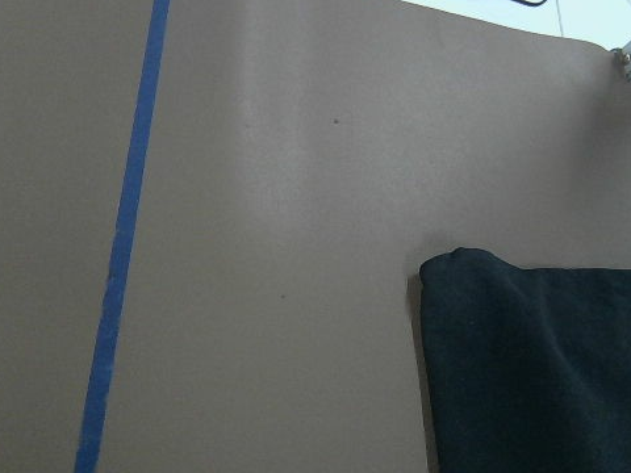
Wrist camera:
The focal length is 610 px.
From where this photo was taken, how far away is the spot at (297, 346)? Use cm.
approximately 34.5cm
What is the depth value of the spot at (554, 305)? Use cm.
approximately 39.2cm
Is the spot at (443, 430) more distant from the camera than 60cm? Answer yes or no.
no
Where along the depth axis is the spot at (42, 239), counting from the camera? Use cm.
approximately 32.8cm
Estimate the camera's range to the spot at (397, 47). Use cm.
approximately 43.9cm
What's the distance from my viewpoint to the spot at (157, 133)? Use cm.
approximately 36.5cm
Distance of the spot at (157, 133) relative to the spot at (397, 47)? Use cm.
approximately 18.6cm
